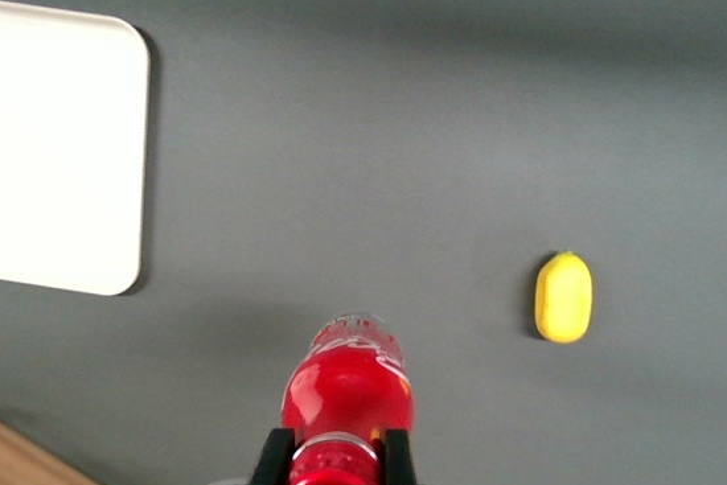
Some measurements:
What size is the lemon along its longest edge? [cm] Return JSON.
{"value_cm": 8.6}

Any idea how wide the lemon is? [cm] Return JSON.
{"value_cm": 5.2}

What is the depth value of the tray? [cm] Return JSON.
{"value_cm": 49.6}

For the lemon and the coke bottle, which is farther from the camera? Return JSON.
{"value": "lemon"}

